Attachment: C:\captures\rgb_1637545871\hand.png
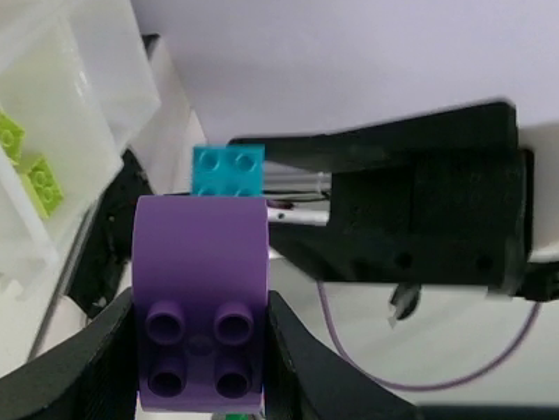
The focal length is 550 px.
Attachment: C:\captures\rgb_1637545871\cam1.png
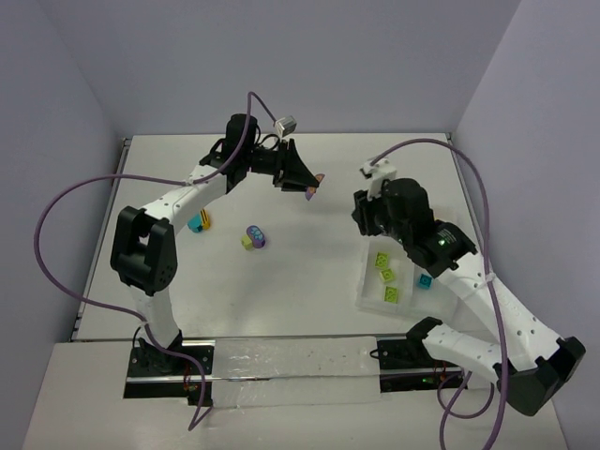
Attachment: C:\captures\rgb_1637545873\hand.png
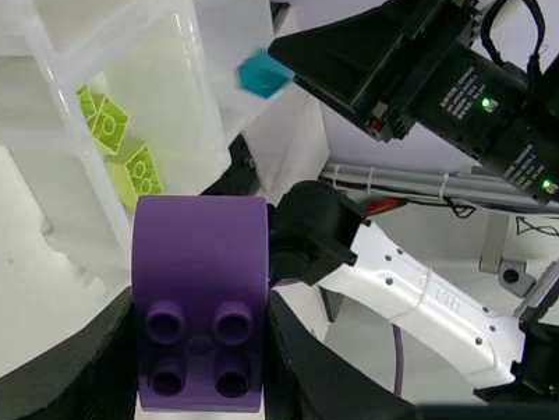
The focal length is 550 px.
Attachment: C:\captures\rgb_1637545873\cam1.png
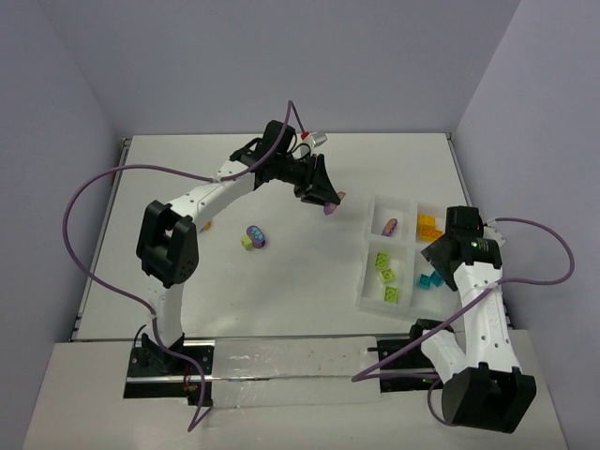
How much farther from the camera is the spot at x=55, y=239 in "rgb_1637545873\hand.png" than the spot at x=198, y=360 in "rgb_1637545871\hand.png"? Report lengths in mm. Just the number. 237
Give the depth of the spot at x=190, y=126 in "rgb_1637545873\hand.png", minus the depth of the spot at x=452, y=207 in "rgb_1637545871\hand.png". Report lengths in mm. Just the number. 153
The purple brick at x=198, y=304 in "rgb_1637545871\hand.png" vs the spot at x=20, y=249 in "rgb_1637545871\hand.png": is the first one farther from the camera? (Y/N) N.
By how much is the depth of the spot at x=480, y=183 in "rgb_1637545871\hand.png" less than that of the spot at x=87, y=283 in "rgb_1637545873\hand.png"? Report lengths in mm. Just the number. 166
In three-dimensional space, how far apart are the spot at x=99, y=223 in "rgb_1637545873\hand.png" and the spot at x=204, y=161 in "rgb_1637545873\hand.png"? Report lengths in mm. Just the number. 115
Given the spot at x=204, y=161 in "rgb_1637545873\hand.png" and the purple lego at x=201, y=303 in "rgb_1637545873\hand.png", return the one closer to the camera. purple lego at x=201, y=303 in "rgb_1637545873\hand.png"
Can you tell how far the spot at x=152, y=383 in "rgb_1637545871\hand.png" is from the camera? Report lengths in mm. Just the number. 122
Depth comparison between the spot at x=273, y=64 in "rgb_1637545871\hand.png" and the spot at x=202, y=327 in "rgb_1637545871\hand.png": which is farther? spot at x=273, y=64 in "rgb_1637545871\hand.png"
